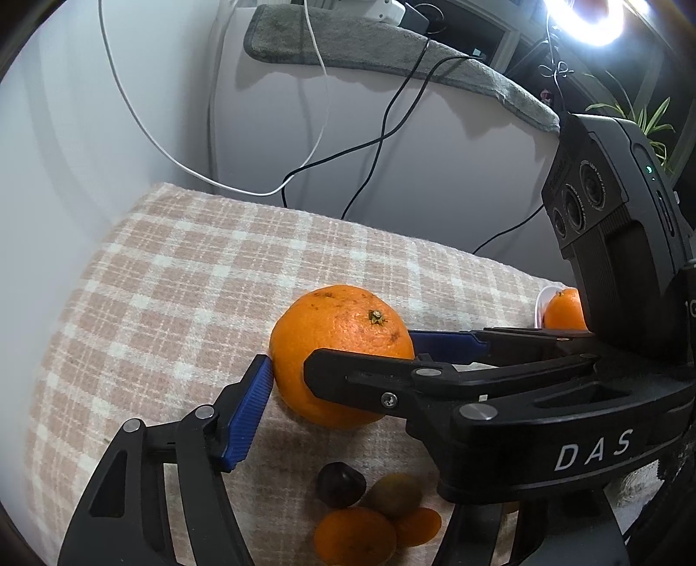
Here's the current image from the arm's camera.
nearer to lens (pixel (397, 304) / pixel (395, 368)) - pixel (395, 368)
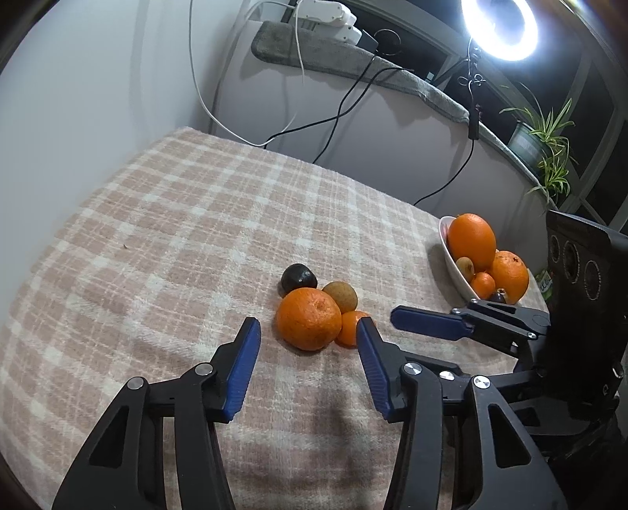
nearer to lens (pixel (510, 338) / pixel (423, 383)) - pixel (423, 383)
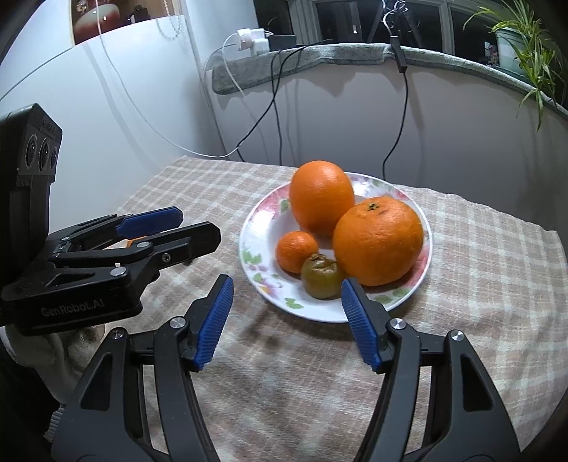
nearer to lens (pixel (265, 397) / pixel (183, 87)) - pixel (265, 397)
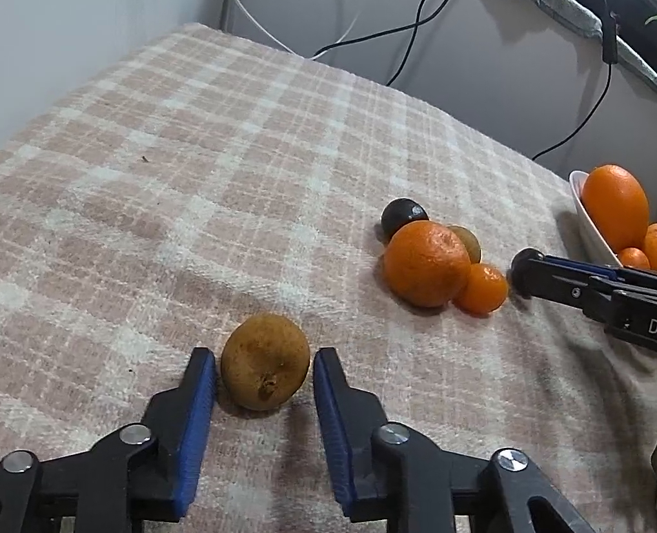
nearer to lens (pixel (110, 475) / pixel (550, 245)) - pixel (110, 475)
